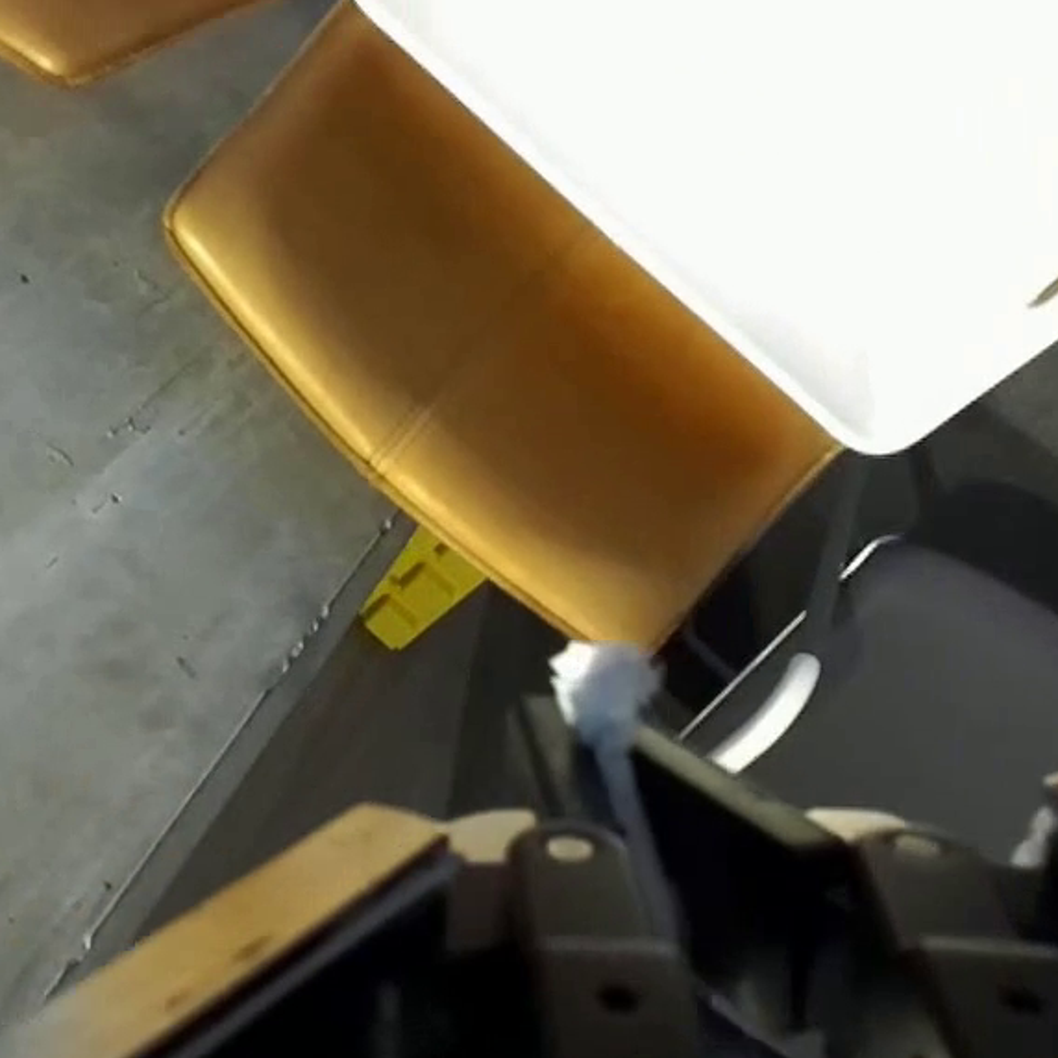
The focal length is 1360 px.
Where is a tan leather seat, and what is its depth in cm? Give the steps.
Location: (507, 374)
Opposite edges: (236, 130), (722, 569)
Apparent size = sqrt((722 - 236)^2 + (569 - 130)^2) = 655 px
Actual size: about 37.1 cm
Depth = focal length * actual size / apparent size = 1360 * 37.1 / 655 = 77.0 cm
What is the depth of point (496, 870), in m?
0.127
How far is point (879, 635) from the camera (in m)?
1.268
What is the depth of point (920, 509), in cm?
140.3
